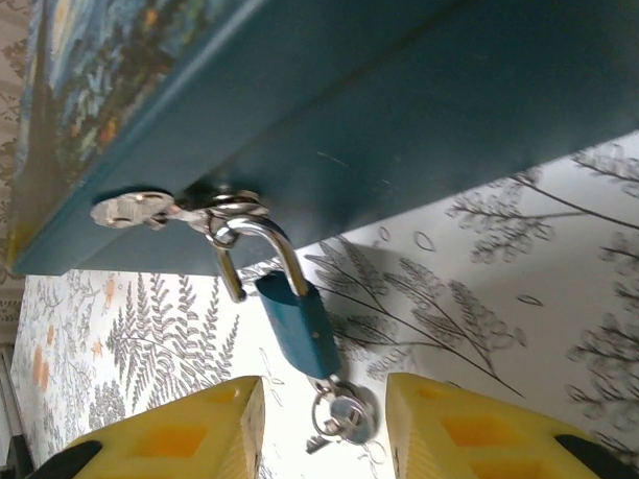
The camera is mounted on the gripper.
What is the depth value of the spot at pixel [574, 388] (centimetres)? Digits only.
7.8

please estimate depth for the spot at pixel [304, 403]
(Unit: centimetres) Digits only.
13.1

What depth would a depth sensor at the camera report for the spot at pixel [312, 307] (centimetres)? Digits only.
10.4

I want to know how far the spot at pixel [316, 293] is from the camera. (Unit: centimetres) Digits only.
10.6

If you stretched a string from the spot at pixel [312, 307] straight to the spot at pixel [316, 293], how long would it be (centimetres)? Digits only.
0.4

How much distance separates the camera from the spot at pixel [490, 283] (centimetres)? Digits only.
9.2

